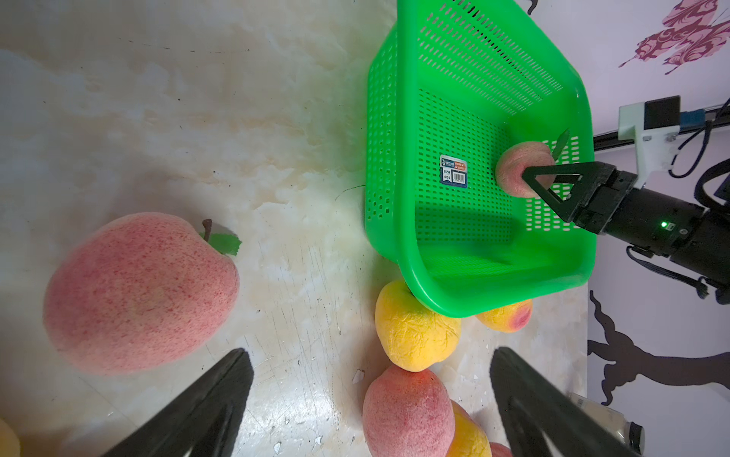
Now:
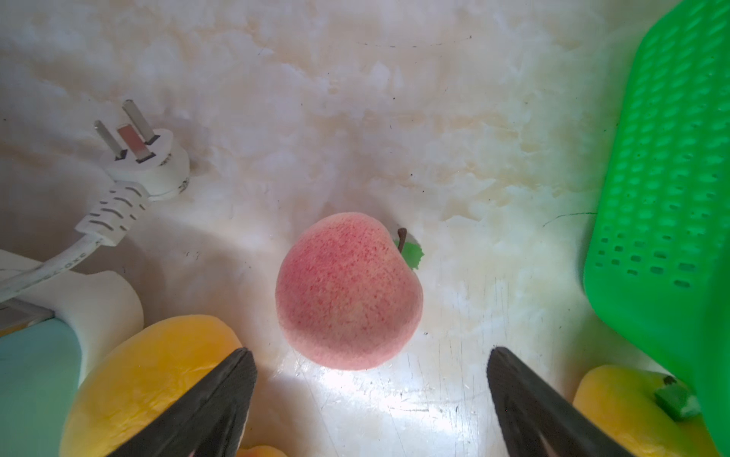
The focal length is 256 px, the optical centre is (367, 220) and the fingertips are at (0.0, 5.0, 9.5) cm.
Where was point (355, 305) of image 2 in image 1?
[154, 291]
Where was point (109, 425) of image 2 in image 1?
out of view
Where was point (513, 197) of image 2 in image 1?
[310, 181]
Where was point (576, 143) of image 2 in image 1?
[345, 137]
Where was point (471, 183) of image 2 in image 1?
[274, 173]
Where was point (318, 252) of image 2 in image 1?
[98, 256]
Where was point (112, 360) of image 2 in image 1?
out of view
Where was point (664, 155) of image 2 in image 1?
[389, 141]
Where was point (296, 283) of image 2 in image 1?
[73, 295]
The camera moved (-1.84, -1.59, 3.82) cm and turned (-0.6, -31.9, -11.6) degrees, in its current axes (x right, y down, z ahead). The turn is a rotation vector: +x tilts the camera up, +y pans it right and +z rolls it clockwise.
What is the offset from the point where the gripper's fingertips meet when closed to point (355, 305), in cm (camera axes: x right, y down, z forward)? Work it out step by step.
Match in image 1: (154, 291)
Lens distortion: small
Corrected for the turn = (154, 291) rotated by (0.6, 31.9, 11.6) degrees = (324, 251)
Shift in y = 251 - 305 = -54 px
Pixels from centre = 251 - 220 = 31 px
Depth = (focal length × move down - pixels from centre × move ahead) / shift = (256 × (-1.59) - 31 × 3.82) / (-54) = (-407.04 - 118.42) / (-54) = -525.46 / (-54) = 9.7 cm
Right of the camera ≈ -0.5 cm
Down from the camera ≈ 3.0 cm
From the fingertips = (right, down, depth) - fingertips = (-0.5, 3.0, 9.7) - (0.0, 5.0, 9.5) = (-0.5, -2.0, 0.2) cm
Would the fingertips close on that exact spot? maybe
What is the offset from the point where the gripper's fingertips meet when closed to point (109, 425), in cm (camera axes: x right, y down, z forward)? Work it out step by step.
Match in image 1: out of view, so can't triangulate
Estimated depth ≈ 10.0 cm
Right of the camera ≈ -10.1 cm
Down from the camera ≈ 7.5 cm
From the fingertips = (right, down, depth) - fingertips = (-10.1, 7.5, 10.0) - (0.0, 5.0, 9.5) = (-10.1, 2.5, 0.5) cm
Would the fingertips close on that exact spot? no
